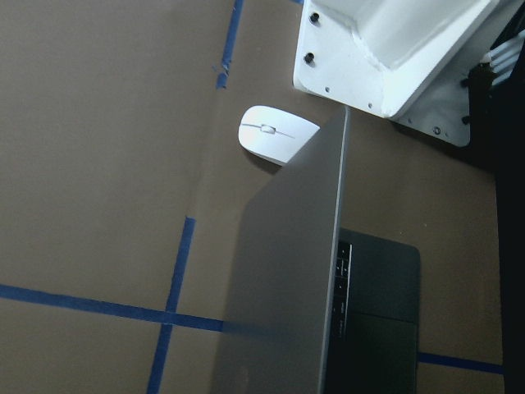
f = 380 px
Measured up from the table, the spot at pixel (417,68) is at 5.5cm.
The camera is 35.0cm above the table.
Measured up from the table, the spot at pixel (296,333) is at 16.6cm.
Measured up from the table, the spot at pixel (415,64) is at 5.3cm.
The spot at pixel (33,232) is 0.0cm above the table.
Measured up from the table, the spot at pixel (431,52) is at 7.7cm.
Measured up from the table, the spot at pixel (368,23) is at 3.0cm.
